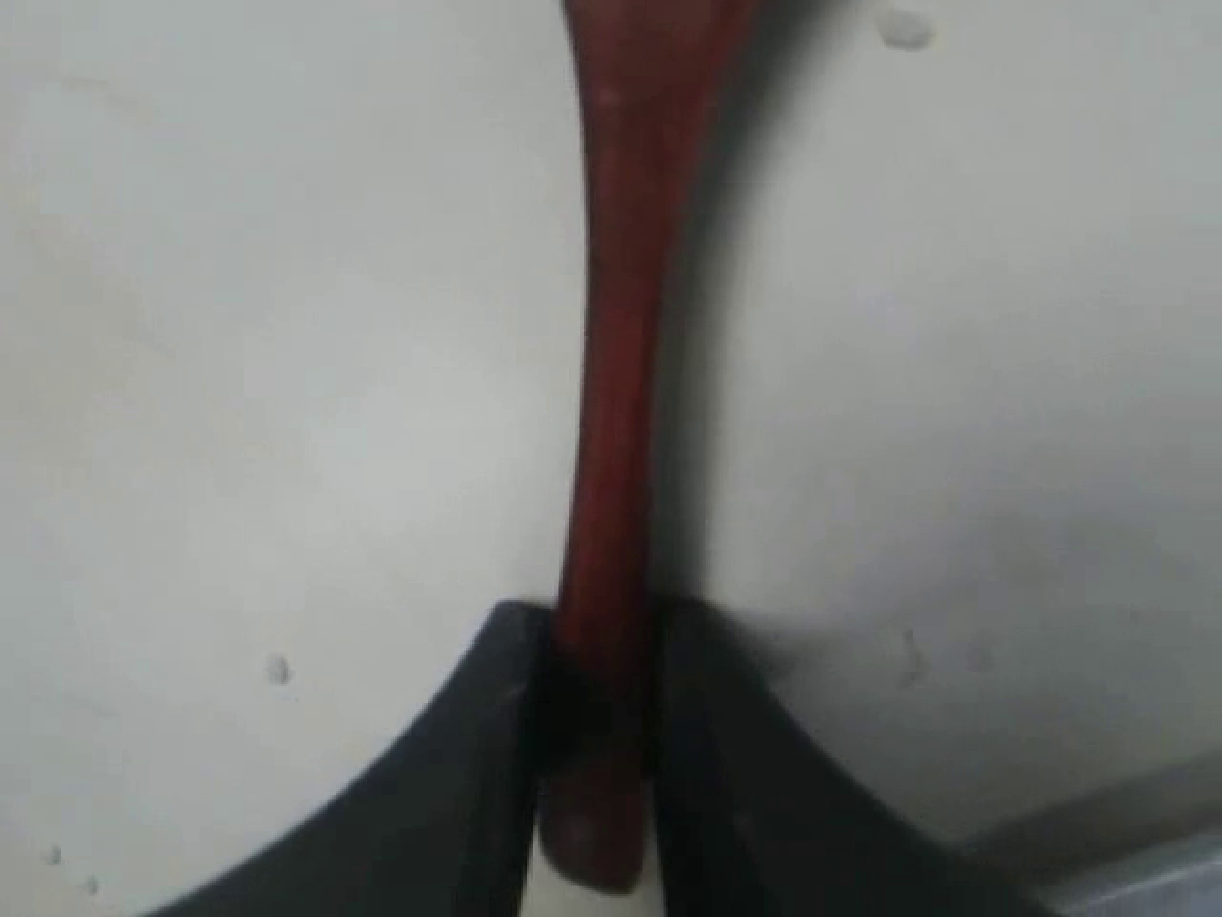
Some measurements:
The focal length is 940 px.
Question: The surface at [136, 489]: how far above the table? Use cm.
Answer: approx. 0.0 cm

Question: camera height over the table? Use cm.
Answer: approx. 9.9 cm

